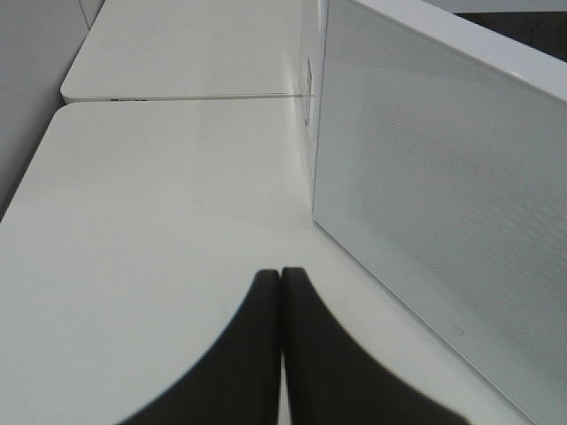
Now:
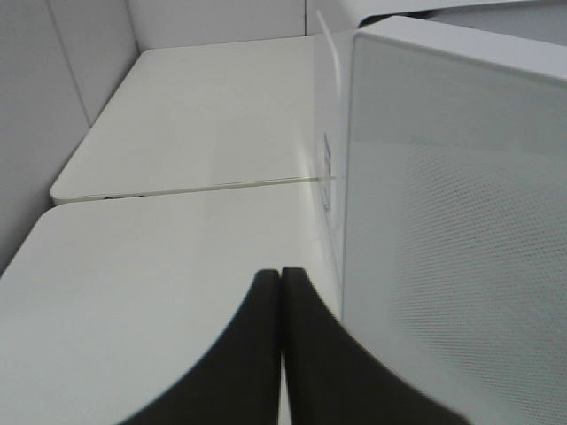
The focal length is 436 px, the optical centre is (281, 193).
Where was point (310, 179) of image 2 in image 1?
[294, 95]
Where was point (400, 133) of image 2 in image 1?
[362, 74]
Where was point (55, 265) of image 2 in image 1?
[74, 156]
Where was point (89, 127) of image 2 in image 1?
[89, 28]
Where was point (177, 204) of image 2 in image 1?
[176, 110]
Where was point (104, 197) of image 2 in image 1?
[110, 99]
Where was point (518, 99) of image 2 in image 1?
[436, 63]
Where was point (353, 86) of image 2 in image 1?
[331, 33]
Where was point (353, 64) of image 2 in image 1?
[332, 16]
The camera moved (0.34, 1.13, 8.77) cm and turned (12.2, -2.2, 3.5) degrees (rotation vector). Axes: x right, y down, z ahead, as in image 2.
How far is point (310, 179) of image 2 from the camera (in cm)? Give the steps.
Same point in image 1: (294, 95)
Lens distortion: small
With the camera's turn undone = (294, 95) rotated by (-12.2, 2.2, -3.5) degrees = (307, 188)
Disparity in y = 188 - 179 = 9 px, too small to triangulate
Depth by eye ~ 56.2 cm
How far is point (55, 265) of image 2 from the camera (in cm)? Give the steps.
Same point in image 1: (74, 156)
Lens distortion: small
With the camera's turn undone = (74, 156) rotated by (-12.2, 2.2, -3.5) degrees = (94, 261)
Disparity in x = 94 - 55 = 39 px
Pixels from centre = 94 - 281 = -187 px
Depth = (focal length * move right - pixels from centre * move ahead) / disparity = (436 * 0.34 - (-187) * 8.77) / 39 = (148.24 - (-1639.99)) / 39 = 1788.23 / 39 = 45.9 cm
